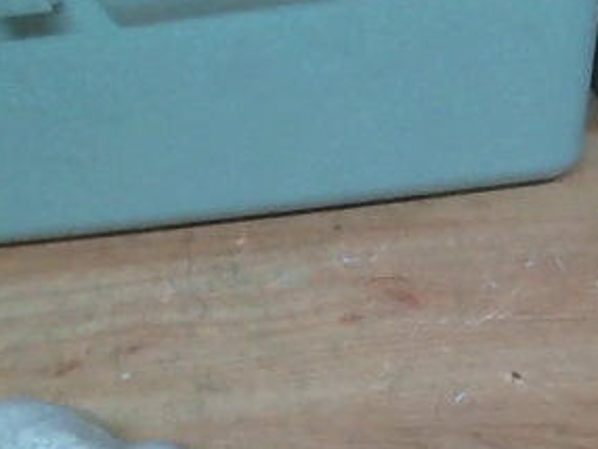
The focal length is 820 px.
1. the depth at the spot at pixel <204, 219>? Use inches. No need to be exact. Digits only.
13
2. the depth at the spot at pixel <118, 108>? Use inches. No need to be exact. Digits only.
12
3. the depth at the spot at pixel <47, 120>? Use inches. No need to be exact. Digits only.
12
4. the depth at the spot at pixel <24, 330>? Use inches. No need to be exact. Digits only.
12
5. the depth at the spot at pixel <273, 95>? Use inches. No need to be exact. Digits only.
12
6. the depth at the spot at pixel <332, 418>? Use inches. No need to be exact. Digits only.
9
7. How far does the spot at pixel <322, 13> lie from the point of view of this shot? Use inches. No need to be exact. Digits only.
11
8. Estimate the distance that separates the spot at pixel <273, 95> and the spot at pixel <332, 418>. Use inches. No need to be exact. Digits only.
5
